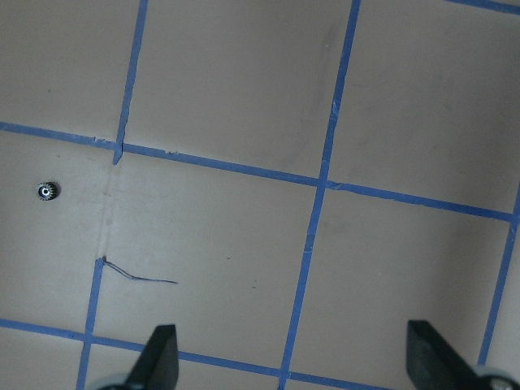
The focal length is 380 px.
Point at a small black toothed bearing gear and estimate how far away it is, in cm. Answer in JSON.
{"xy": [47, 190], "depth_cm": 45.5}
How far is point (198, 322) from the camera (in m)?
0.467
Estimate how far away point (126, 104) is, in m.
0.451
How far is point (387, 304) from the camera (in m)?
0.464
